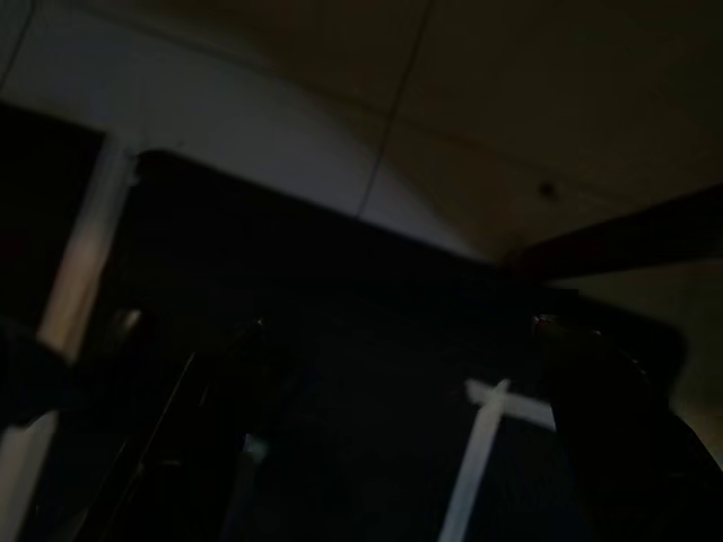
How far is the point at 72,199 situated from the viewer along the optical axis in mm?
695

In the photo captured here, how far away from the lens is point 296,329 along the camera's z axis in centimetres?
68.8

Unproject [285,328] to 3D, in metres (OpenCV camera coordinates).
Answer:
(-0.104, 0.096, 0.687)

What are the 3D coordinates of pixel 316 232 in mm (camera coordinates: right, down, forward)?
(-58, -48, 707)

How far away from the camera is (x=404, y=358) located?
0.689 m

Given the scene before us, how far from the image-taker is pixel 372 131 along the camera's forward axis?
73.4 centimetres

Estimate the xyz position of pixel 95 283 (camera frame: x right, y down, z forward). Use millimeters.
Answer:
(-383, 31, 682)

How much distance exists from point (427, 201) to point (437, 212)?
24 mm

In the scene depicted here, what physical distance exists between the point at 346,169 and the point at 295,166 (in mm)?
79

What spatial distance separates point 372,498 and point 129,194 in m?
0.580

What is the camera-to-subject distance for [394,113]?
740mm

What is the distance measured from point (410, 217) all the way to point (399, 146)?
4.61 inches

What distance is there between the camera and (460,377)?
68.8cm

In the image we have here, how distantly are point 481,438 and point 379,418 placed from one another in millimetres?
156

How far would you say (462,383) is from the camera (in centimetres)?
68.7

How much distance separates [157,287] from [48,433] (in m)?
0.253

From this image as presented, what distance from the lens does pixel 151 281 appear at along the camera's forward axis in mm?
685

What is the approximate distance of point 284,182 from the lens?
71.4 cm
